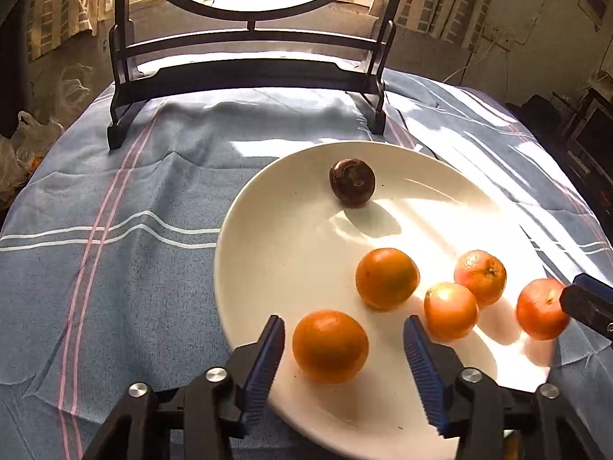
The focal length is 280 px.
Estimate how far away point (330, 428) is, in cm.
11.0
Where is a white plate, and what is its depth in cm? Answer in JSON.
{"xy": [290, 247], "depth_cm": 18.8}
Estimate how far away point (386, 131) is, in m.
0.345
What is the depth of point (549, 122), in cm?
86.0
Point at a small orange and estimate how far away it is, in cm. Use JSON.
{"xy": [329, 345], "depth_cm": 12.5}
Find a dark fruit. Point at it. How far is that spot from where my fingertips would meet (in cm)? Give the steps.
Where the fingertips would meet: pixel (342, 326), depth ≈ 13.1 cm
Dark fruit: pixel (352, 180), depth ≈ 20.9 cm
Forward = object depth - fingertip depth = 20.9 - 13.1 = 7.8 cm
Right of the fingertips ≈ 0.7 cm
Down from the fingertips ≈ -9.1 cm
Straight-line distance = √(forward² + right² + down²) = √(7.8² + 0.7² + (-9.1)²) = 12.0 cm
